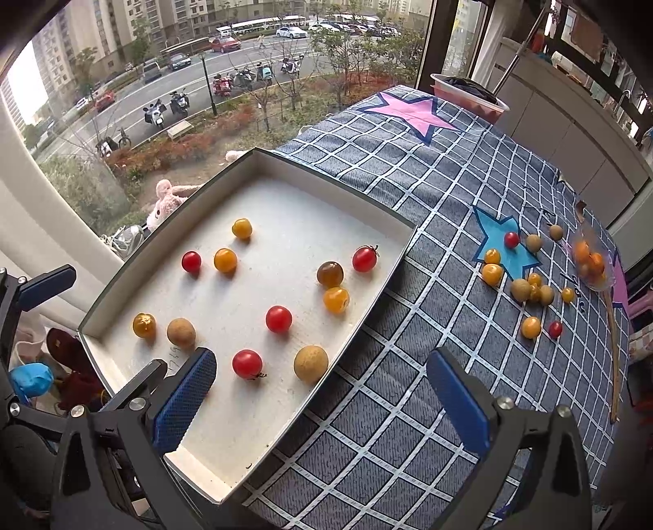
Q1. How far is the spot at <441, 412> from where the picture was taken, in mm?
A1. Around 178 mm.

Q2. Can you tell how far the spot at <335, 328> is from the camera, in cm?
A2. Around 20.8 cm.

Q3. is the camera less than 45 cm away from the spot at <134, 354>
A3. yes

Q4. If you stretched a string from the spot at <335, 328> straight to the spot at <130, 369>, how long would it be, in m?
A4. About 0.201 m apart.

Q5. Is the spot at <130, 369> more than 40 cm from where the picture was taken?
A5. no

